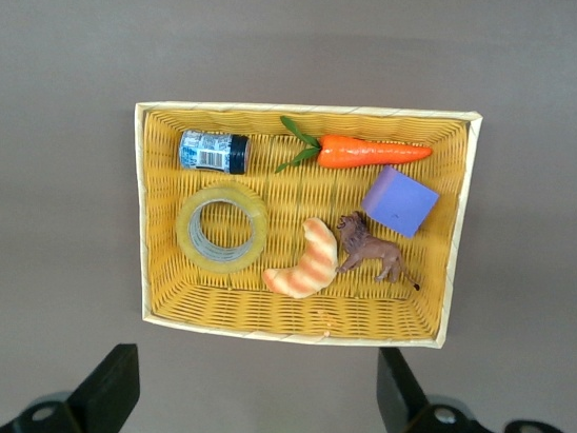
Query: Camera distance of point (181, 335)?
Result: 600 mm
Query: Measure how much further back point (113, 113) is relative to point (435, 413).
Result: 419 mm
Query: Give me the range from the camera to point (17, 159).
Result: 546 mm
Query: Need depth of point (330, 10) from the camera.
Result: 482 mm
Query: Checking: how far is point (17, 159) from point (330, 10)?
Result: 455 mm
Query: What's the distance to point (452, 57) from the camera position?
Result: 488 mm
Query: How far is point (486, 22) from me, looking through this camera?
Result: 477 mm
